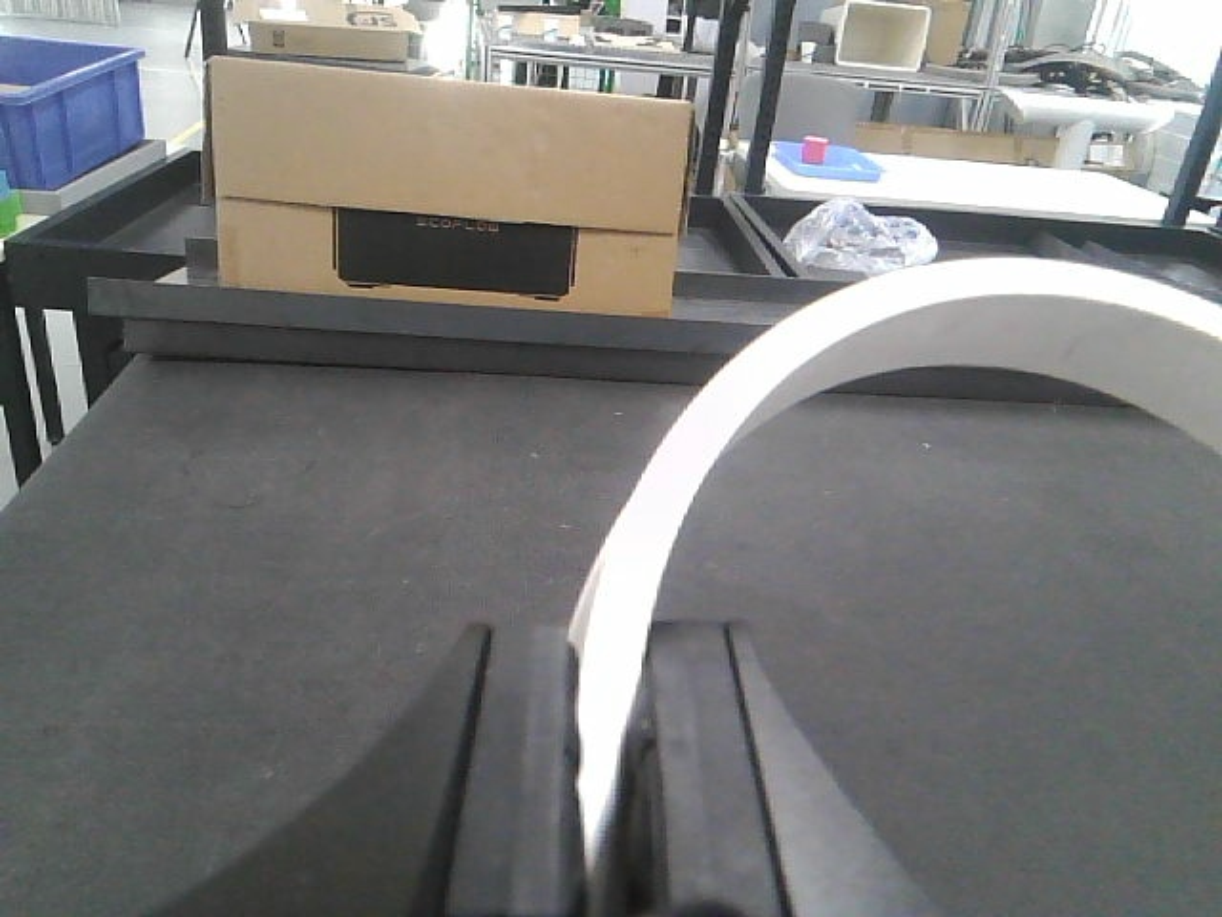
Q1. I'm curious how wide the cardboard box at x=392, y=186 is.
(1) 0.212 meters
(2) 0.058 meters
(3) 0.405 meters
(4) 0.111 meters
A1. 1

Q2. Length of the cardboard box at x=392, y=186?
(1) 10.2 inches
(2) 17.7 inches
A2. 2

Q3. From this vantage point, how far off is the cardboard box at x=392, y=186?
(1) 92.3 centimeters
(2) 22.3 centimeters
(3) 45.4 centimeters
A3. 1

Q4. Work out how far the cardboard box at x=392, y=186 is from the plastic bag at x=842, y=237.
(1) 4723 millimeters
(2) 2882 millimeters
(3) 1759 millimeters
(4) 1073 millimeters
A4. 4

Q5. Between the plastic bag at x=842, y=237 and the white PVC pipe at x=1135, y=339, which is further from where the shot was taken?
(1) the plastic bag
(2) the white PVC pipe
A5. 1

